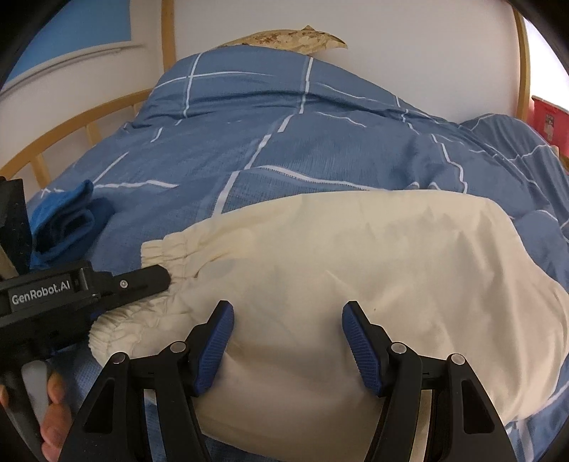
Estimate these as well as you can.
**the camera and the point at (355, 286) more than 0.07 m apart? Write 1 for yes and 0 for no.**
1

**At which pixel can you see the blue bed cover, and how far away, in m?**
(249, 149), 0.281 m

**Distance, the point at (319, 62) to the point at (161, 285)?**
Just about 0.707 m.

